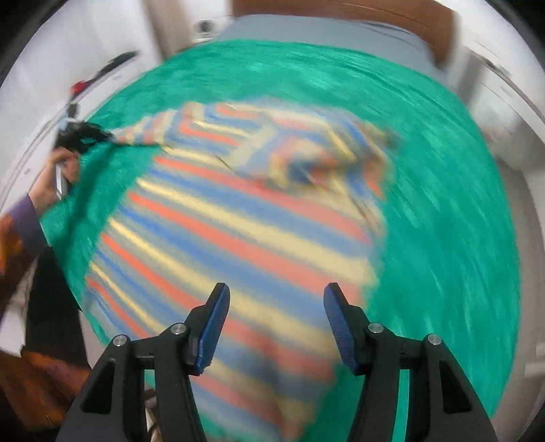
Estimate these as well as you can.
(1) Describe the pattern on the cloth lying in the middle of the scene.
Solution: Blue, orange and yellow stripes
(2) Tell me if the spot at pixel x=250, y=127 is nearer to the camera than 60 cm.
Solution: yes
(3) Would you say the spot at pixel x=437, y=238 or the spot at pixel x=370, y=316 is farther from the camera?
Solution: It's the spot at pixel x=437, y=238.
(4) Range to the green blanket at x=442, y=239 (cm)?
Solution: 22.1 cm.
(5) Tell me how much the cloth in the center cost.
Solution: The photo can't tell what the cloth cost.
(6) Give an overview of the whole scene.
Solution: A multicolored striped cloth is spread out, partly bunched up at its far end, on a large green surface that looks like a covered bed. Two dark gripper fingers reach in from the bottom edge. At the left, a blurry hand is near a dark device by a corner of the cloth.
